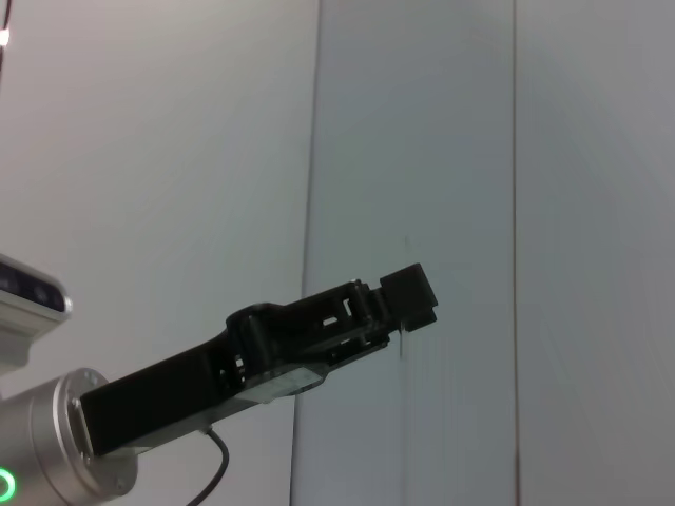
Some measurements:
1. I'm trying to tell which is farther from the camera, the spot at pixel (499, 354) or the spot at pixel (344, 105).
(A) the spot at pixel (344, 105)
(B) the spot at pixel (499, 354)
A
2. Between the spot at pixel (200, 339) and the spot at pixel (578, 466), which is nearer the lens?
(A) the spot at pixel (200, 339)
(B) the spot at pixel (578, 466)
B
3. depth of the spot at pixel (100, 58)
(A) 158.6 cm
(B) 75.1 cm
(C) 707.5 cm
(D) 334.9 cm
B
